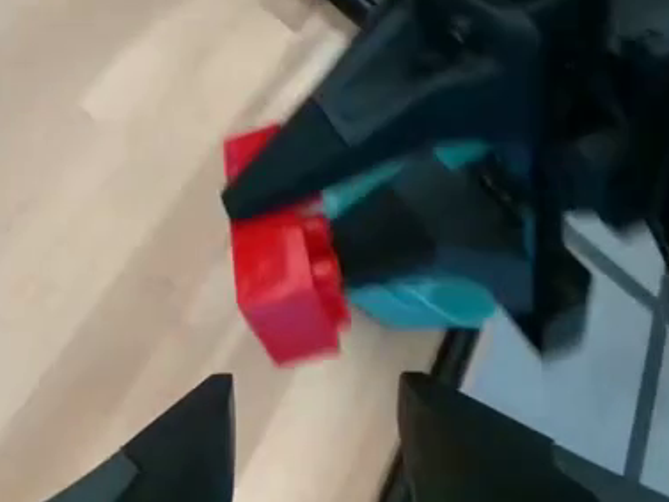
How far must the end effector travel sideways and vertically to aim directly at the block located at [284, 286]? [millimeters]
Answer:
Left: 5 millimeters, then up: 13 millimeters
